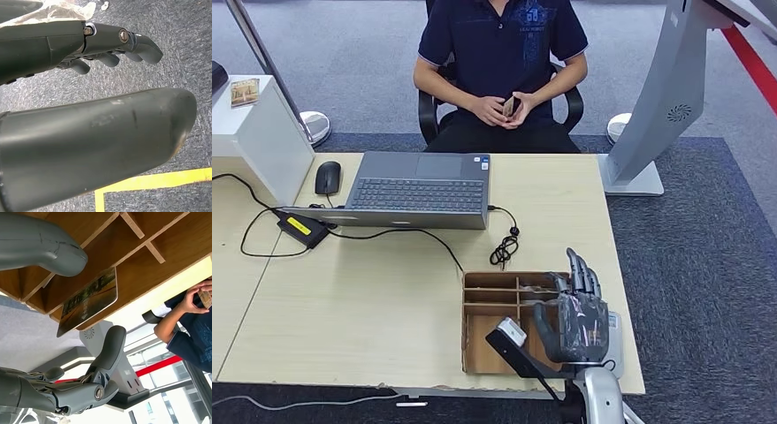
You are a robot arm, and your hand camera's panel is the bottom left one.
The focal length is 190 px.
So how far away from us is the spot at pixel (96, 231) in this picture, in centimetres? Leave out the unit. 11.3
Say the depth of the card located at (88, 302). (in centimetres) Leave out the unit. 12.7
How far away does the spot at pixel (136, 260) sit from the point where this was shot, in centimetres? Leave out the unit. 15.1
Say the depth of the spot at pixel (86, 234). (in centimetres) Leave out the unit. 11.6
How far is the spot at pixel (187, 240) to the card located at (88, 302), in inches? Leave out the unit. 3.0
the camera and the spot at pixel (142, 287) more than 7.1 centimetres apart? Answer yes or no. Yes.
